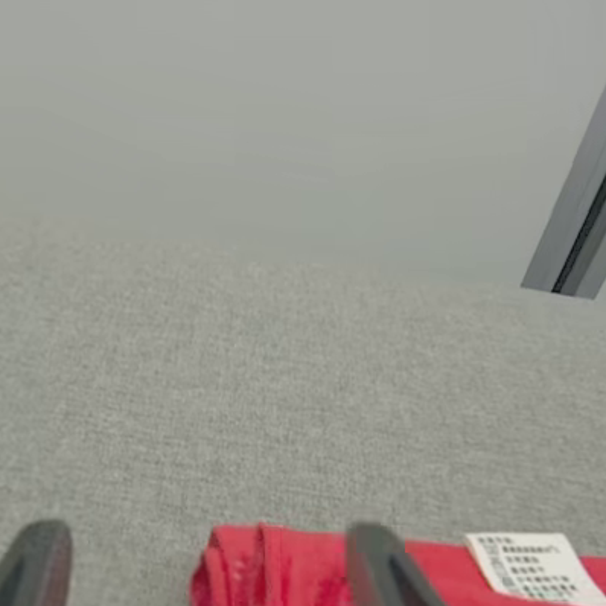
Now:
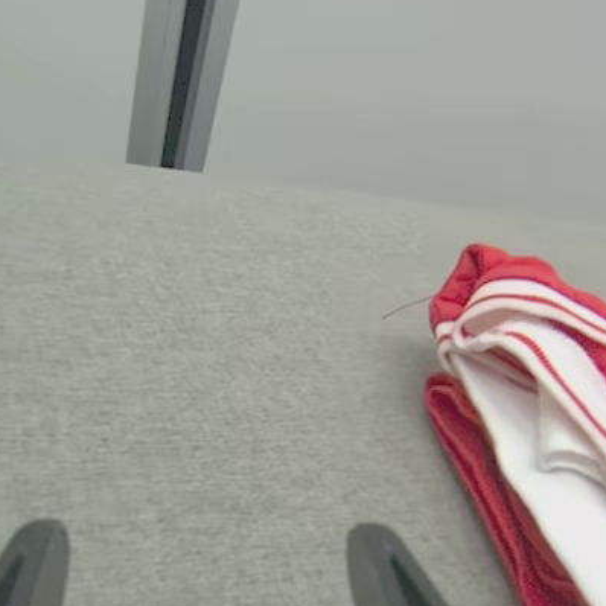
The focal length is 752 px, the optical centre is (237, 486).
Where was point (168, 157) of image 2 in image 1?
[566, 276]
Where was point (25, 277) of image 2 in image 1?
[604, 431]
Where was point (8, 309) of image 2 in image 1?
[605, 463]
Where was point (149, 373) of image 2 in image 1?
out of view
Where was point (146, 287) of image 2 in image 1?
out of view
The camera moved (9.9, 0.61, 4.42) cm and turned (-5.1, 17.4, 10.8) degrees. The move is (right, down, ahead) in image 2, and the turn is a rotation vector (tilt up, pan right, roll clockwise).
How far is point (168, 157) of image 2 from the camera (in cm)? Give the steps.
Same point in image 1: (566, 276)
Lens distortion: small
Without the rotation = (566, 276) rotated by (5.1, -17.4, -10.8) degrees = (278, 185)
Shift in x = 278 − 168 = 110 px
Pixels from centre = 278 − 237 = 41 px
Depth = (focal length × move right − pixels from centre × move ahead) / shift = (752 × 9.9 − 41 × 4.42) / 110 = (7444.8 − 181.22) / 110 = 7263.58 / 110 = 66.0 cm
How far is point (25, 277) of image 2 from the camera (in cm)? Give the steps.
Same point in image 1: (604, 431)
Lens distortion: small
Without the rotation = (604, 431) rotated by (5.1, -17.4, -10.8) degrees = (334, 329)
Shift in x = 334 − 25 = 309 px
Pixels from centre = 334 − 237 = 97 px
Depth = (focal length × move right − pixels from centre × move ahead) / shift = (752 × 9.9 − 97 × 4.42) / 309 = (7444.8 − 428.74) / 309 = 7016.06 / 309 = 22.7 cm
